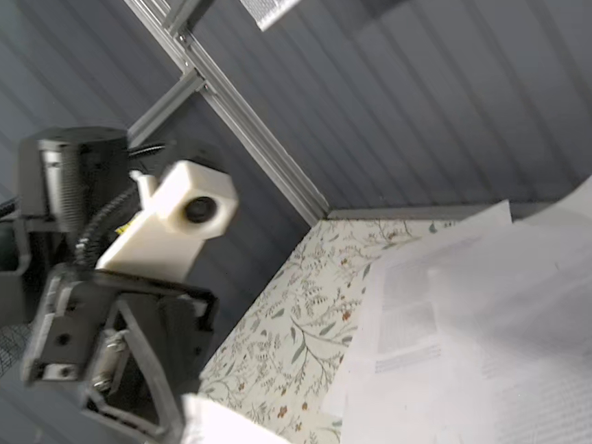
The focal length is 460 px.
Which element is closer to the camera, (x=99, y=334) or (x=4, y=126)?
(x=99, y=334)

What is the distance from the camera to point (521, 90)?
49.2 centimetres

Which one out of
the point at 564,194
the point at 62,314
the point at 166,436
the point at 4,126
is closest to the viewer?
the point at 166,436

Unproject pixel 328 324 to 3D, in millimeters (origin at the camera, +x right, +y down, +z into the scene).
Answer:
(44, 139, 683)

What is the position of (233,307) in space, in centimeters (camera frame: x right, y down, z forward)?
(-13.0, 15.9, 93.2)

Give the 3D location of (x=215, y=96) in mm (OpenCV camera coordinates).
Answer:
(-163, -233, 898)

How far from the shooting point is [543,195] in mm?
582

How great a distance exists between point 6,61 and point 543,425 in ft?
2.85

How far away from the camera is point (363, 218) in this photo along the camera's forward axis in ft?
2.89

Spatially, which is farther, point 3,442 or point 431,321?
point 3,442

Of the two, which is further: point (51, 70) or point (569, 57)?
point (51, 70)

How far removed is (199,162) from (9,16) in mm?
726

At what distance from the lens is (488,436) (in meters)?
0.40

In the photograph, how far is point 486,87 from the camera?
0.52 metres

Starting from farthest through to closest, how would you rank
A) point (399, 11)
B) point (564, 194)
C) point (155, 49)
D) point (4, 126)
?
point (155, 49), point (4, 126), point (564, 194), point (399, 11)

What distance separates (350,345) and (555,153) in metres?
0.32

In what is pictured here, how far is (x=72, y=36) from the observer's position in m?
0.79

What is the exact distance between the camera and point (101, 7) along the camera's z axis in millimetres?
808

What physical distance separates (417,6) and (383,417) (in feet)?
1.34

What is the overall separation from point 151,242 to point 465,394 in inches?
13.30

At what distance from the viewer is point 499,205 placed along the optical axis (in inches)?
23.47

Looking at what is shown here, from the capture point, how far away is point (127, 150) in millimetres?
304

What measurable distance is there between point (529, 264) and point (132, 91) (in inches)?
27.44
